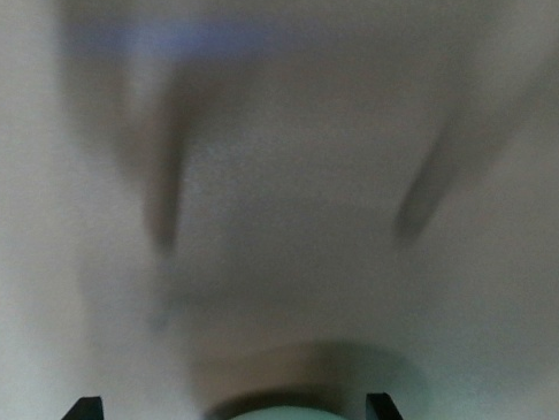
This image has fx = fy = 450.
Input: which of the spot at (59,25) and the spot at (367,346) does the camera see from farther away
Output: the spot at (367,346)
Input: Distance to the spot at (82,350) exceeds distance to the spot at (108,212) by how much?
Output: around 1.9 inches
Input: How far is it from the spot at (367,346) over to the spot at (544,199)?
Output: around 4.0 inches
